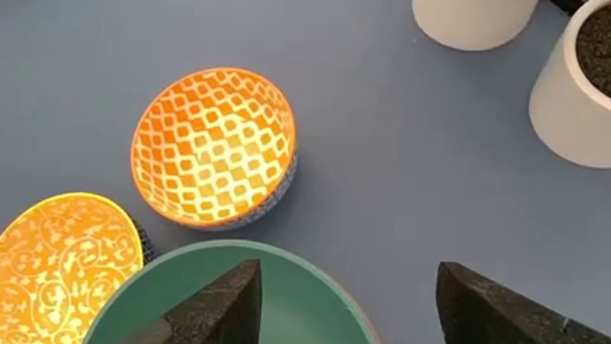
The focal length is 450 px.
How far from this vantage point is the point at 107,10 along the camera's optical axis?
1.526 feet

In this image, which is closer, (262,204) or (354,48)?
(262,204)

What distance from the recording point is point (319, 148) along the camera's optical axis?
0.36 meters

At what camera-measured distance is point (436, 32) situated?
14.86 inches

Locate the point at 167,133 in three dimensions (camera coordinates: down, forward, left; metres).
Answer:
(-0.030, 0.349, 0.107)

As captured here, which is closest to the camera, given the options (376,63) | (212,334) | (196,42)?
(212,334)

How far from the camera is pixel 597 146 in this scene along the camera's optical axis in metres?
0.30

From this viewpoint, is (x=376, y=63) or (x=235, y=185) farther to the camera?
(x=376, y=63)

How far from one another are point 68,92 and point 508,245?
16.01 inches

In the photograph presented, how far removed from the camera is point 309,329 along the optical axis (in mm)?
235

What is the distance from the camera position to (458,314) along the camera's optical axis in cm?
8.9

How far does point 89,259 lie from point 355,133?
231 millimetres

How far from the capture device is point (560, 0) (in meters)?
0.38

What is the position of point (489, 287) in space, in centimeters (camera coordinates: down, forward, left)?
(2.2, 8.5, -3.6)

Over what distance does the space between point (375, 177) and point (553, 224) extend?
0.431ft

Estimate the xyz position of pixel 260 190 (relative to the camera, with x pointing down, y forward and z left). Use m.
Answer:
(0.014, 0.347, 0.035)

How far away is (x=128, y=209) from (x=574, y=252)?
340 mm

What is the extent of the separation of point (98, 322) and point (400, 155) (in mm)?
240

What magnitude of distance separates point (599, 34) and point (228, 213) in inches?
10.99

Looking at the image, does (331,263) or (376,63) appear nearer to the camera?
(331,263)

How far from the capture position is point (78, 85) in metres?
0.43

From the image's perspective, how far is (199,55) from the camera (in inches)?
16.66

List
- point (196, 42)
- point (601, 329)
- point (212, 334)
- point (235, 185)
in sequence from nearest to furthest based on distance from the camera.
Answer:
1. point (212, 334)
2. point (601, 329)
3. point (235, 185)
4. point (196, 42)
